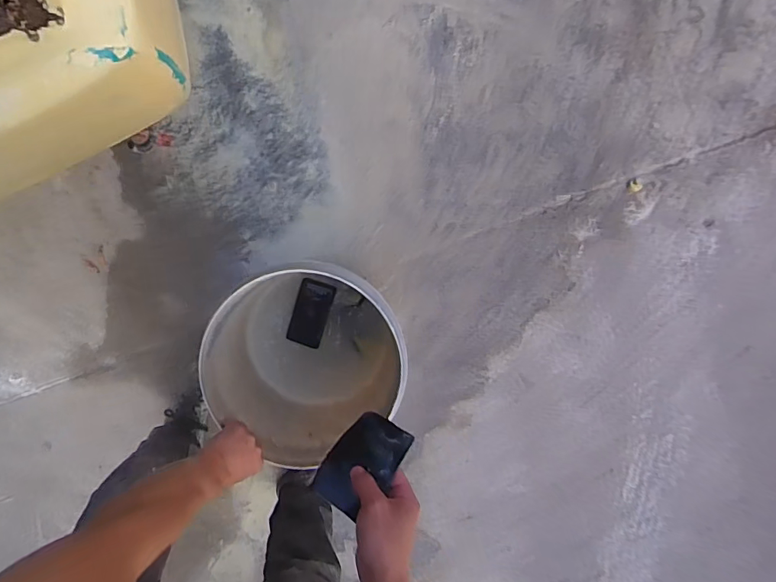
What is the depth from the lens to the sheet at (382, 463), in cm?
51.5
